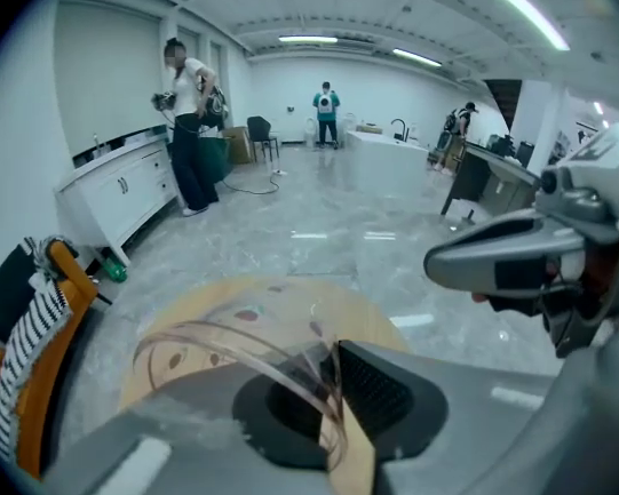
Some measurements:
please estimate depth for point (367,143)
about 1528 mm

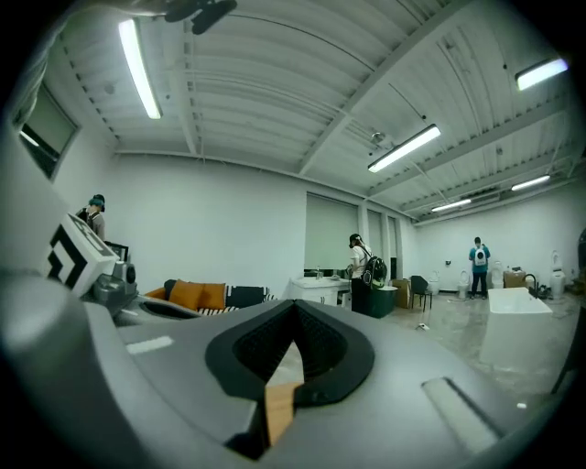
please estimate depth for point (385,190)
about 2759 mm

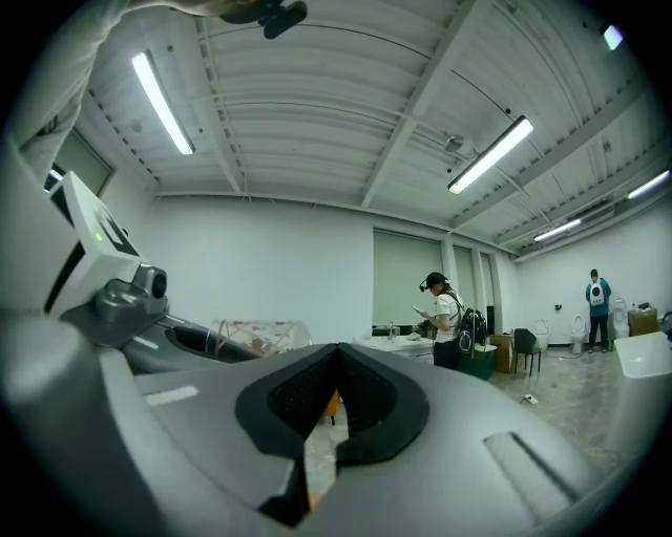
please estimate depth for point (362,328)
about 2080 mm

